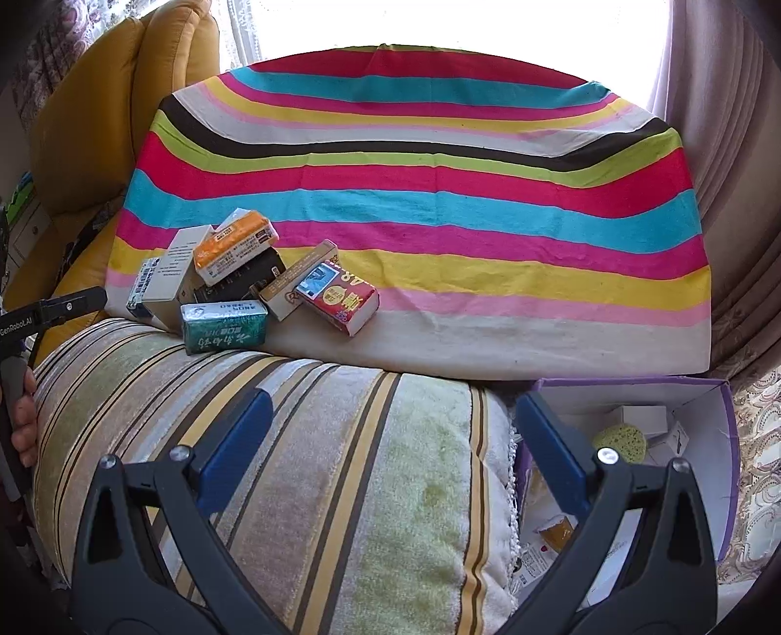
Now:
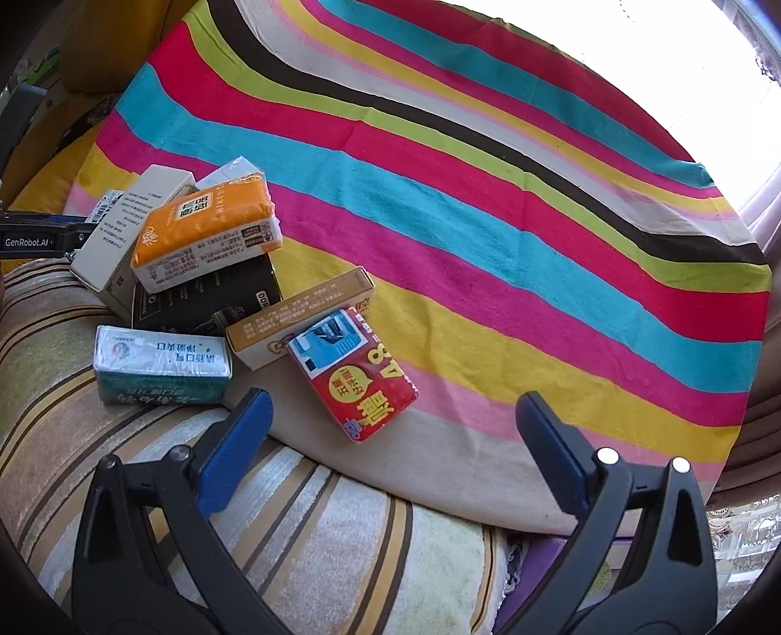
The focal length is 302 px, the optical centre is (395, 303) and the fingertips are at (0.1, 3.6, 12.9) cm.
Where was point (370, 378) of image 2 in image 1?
[345, 288]
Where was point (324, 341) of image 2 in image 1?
[315, 280]
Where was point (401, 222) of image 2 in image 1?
[349, 216]
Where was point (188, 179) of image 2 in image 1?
[209, 229]
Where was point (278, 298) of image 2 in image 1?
[284, 268]
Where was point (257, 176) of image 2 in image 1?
[254, 211]
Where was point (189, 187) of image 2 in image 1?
[212, 233]
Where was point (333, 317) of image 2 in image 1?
[318, 268]
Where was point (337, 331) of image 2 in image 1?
[321, 273]
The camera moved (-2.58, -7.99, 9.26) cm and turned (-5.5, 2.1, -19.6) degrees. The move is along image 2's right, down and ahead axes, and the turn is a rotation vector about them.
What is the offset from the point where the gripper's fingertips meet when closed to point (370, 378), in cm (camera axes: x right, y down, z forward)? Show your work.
Same point in image 1: (345, 288)
Lens distortion: small
Without the rotation = (345, 288) rotated by (5.5, -2.1, 19.6) degrees = (346, 241)
Parallax in y = 241 - 378 = -137 px
Pixels from centre = 241 - 303 = -62 px
Depth = (focal length * move down - pixels from centre * move ahead) / parallax = (302 * (-7.99) - (-62) * 9.26) / (-137) = (-2412.98 - (-574.12)) / (-137) = -1838.86 / (-137) = 13.4 cm
Right of the camera = (x - centre x) * depth / focal length = (370 - 395) * 13.4 / 302 = -1.1 cm
Down from the camera = (y - centre y) * depth / focal length = (378 - 303) * 13.4 / 302 = 3.3 cm
From the fingertips = (right, down, depth) - fingertips = (-1.1, 3.3, 13.4) - (0.1, 3.6, 12.9) = (-1.2, -0.3, 0.5) cm
If I closed now, would that point be between the fingertips? maybe
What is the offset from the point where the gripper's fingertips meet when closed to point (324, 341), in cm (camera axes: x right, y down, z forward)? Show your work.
Same point in image 1: (315, 280)
Lens distortion: small
Without the rotation = (315, 280) rotated by (5.5, -2.1, 19.6) degrees = (320, 222)
Parallax in y = 222 - 341 = -119 px
Pixels from centre = 222 - 303 = -81 px
Depth = (focal length * move down - pixels from centre * move ahead) / parallax = (302 * (-7.99) - (-81) * 9.26) / (-119) = (-2412.98 - (-750.06)) / (-119) = -1662.92 / (-119) = 14.0 cm
Right of the camera = (x - centre x) * depth / focal length = (324 - 395) * 14.0 / 302 = -3.3 cm
Down from the camera = (y - centre y) * depth / focal length = (341 - 303) * 14.0 / 302 = 1.8 cm
From the fingertips = (right, down, depth) - fingertips = (-3.3, 1.8, 14.0) - (0.1, 3.6, 12.9) = (-3.4, -1.8, 1.1) cm
If I closed now, would that point be between the fingertips? maybe
